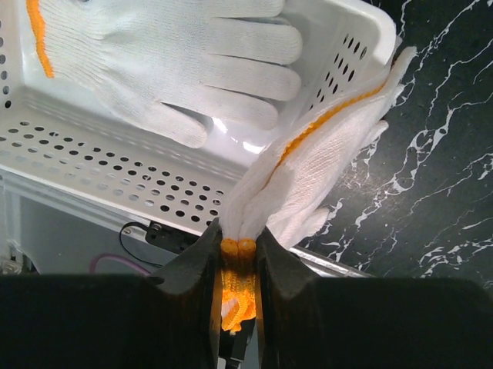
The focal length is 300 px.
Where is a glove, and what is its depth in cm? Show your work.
Position in the image: (155, 58)
Opposite edges: (45, 73), (296, 73)
Size in pixels = 296 − 45 = 251 px
Physical size ≈ 23.7 cm
Depth = focal length × physical size ÷ size in pixels = 300 × 23.7 ÷ 251 = 28.3 cm
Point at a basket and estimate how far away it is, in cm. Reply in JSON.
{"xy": [60, 142], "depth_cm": 30.0}
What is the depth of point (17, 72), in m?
0.290
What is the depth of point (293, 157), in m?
0.149
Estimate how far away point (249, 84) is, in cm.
26.8
